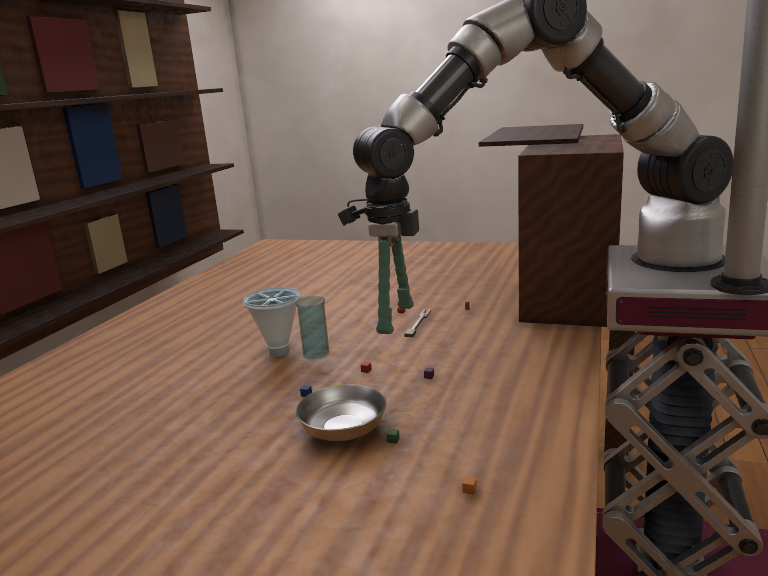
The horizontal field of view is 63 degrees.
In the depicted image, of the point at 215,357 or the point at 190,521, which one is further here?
the point at 215,357

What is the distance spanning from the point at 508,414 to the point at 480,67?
0.59m

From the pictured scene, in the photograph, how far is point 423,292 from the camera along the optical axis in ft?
5.85

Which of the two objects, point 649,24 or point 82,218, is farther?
point 649,24

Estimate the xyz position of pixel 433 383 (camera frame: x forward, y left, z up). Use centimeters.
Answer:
(125.8, -9.9, -19.1)

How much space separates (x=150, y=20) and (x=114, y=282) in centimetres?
126.5

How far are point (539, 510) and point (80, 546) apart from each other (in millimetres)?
641

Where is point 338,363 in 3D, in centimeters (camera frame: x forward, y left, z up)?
(137.9, 10.0, -16.5)

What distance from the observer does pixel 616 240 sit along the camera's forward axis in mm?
1390

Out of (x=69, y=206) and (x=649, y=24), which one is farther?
(x=649, y=24)

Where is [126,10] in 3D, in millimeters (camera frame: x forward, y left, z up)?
(2795, 1144, 1233)

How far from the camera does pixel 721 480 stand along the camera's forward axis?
1.39 meters

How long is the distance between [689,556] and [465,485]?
685 mm

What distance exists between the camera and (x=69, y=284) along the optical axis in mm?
2551

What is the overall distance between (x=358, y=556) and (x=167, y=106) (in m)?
2.77

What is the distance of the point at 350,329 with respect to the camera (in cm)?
156.1

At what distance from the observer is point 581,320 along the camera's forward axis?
147.4 cm

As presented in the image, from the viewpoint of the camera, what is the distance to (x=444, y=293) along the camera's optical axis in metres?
1.76

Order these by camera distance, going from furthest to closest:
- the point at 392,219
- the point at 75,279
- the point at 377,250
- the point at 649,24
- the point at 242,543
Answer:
1. the point at 649,24
2. the point at 75,279
3. the point at 377,250
4. the point at 392,219
5. the point at 242,543

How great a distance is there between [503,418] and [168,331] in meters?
0.94

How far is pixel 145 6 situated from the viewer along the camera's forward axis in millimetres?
2748

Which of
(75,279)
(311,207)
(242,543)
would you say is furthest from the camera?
(311,207)

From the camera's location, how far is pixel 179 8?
290.0 centimetres
